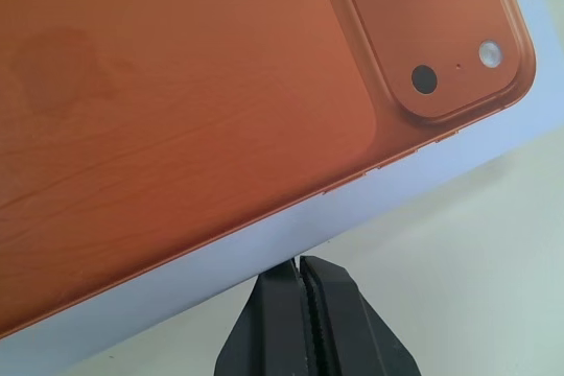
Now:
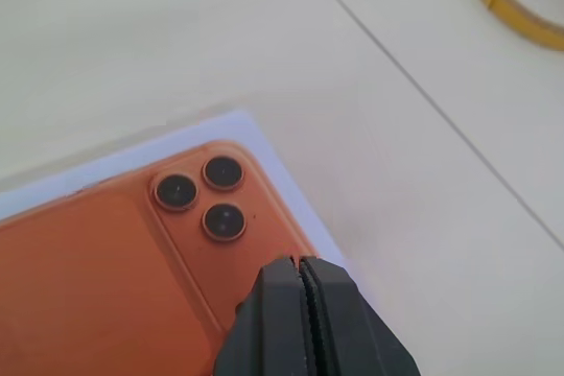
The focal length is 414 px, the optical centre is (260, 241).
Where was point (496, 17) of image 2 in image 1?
out of view
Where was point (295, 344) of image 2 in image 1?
on the gripper
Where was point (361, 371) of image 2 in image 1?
on the gripper
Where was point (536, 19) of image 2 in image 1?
out of view
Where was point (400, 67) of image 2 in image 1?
out of view
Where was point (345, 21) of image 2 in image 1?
out of view
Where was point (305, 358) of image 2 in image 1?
on the gripper
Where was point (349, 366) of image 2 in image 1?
on the gripper
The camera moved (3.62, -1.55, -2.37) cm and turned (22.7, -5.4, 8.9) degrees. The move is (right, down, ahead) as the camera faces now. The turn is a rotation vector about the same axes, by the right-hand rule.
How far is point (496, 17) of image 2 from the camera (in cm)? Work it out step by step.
Match in image 1: out of view, so can't triangulate
Depth by eye ≈ 30.3 cm
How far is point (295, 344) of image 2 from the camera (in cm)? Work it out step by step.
Match in image 1: it moves with the camera, so can't triangulate
Depth by eye ≈ 6.5 cm
